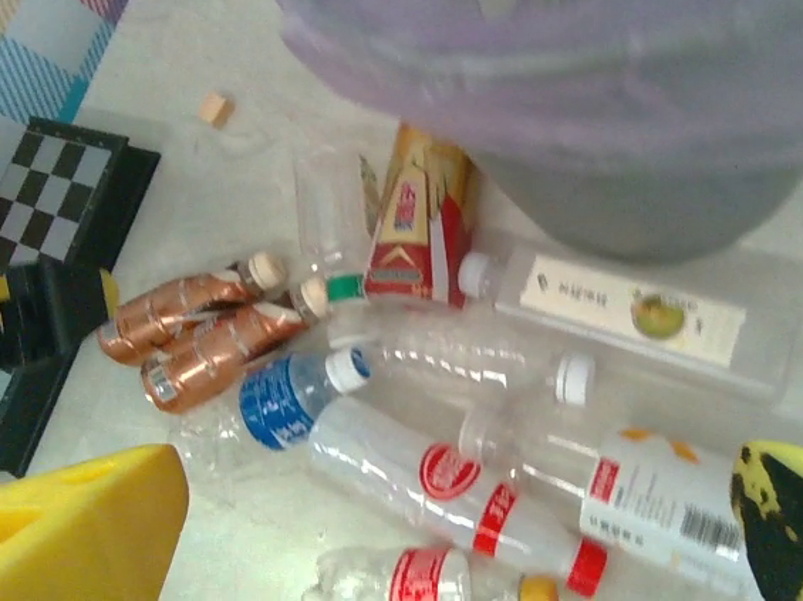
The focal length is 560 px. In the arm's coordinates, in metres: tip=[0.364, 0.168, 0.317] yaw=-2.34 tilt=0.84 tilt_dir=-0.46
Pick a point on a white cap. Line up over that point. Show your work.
White cap: at (576, 367)
Spot straight below the gripper: (597, 458)
Offset right in the picture ≈ -0.010 m
Offset up in the picture ≈ 0.053 m
Picture right, in the arm's axes = (cos(yaw), sin(yaw)) = (cos(-2.34), sin(-2.34)) = (-0.696, -0.718)
Picture up, in the arm's axes = (-sin(yaw), cos(yaw)) = (0.718, -0.696)
Move = offset right × picture right + offset up × picture up = -0.010 × (-0.696, -0.718) + 0.053 × (0.718, -0.696) = (0.045, -0.030) m
Goal = tip + move = (0.364, 0.168) + (0.045, -0.030) = (0.409, 0.138) m
Length of the move = √(0.045² + (-0.030)²) = 0.054 m
Lined up before the move (within 0.02 m)? 0.054 ≥ 0.02, so no
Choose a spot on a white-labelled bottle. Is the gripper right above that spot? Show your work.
White-labelled bottle: at (645, 493)
Spot straight below the gripper: (597, 458)
Offset right in the picture ≈ 0.024 m
Offset up in the picture ≈ -0.017 m
Picture right, in the arm's axes = (cos(yaw), sin(yaw)) = (cos(-2.34), sin(-2.34)) = (-0.696, -0.718)
Picture up, in the arm's axes = (-sin(yaw), cos(yaw)) = (0.718, -0.696)
Move = offset right × picture right + offset up × picture up = 0.024 × (-0.696, -0.718) + (-0.017) × (0.718, -0.696) = (-0.029, -0.005) m
Goal = tip + move = (0.364, 0.168) + (-0.029, -0.005) = (0.335, 0.163) m
Length of the move = √((-0.029)² + (-0.005)²) = 0.029 m
Lined up (within 0.02 m)? 0.029 ≥ 0.02, so no
